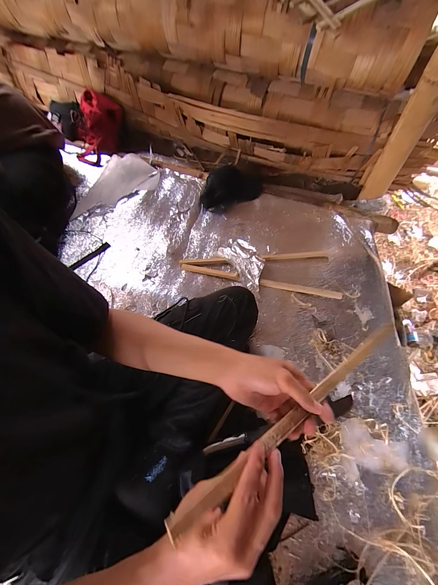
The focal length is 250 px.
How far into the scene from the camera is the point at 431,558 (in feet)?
1.57

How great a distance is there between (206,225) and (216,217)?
66mm

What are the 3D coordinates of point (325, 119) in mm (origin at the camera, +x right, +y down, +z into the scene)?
(426, -693, 984)

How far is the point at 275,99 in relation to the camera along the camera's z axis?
39.92 inches

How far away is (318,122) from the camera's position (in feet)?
3.27

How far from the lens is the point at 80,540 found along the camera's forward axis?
15.41 inches

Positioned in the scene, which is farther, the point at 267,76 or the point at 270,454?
the point at 267,76

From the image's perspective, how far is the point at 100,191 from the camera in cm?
102.2

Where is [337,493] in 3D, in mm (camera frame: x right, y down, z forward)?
(253, 428, 522)

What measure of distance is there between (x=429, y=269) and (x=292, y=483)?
5.945ft

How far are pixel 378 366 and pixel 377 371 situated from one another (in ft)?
0.05

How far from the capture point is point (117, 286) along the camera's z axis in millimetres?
793

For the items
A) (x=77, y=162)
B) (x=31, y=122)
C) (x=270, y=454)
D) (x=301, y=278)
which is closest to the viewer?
(x=270, y=454)

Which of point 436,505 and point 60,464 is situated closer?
point 60,464

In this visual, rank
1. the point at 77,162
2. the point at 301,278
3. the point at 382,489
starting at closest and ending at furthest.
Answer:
the point at 382,489
the point at 301,278
the point at 77,162

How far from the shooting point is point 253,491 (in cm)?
24.1

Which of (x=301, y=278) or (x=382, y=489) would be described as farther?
(x=301, y=278)

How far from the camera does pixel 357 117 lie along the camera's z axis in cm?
96.0

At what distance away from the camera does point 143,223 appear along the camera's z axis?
3.098ft

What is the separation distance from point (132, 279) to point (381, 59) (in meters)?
1.09

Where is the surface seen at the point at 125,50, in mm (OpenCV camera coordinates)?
(-393, -1014, 1028)

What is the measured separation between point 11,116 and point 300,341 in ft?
4.16

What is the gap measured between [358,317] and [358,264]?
205 millimetres
